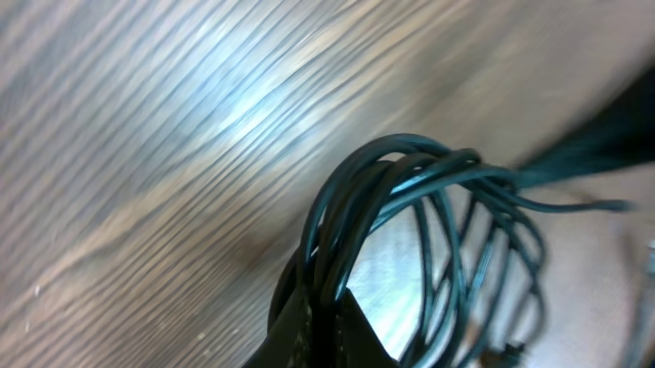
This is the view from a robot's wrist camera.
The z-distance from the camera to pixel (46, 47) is 169 millimeters.
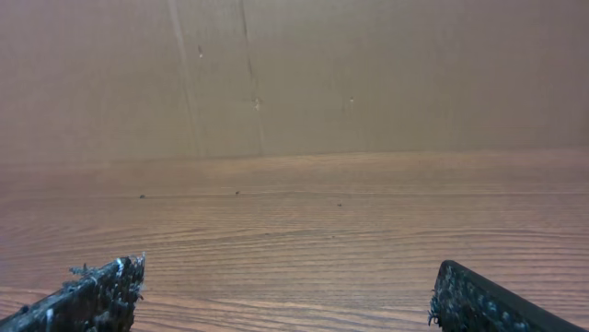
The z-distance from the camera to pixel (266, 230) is 417 millimeters.
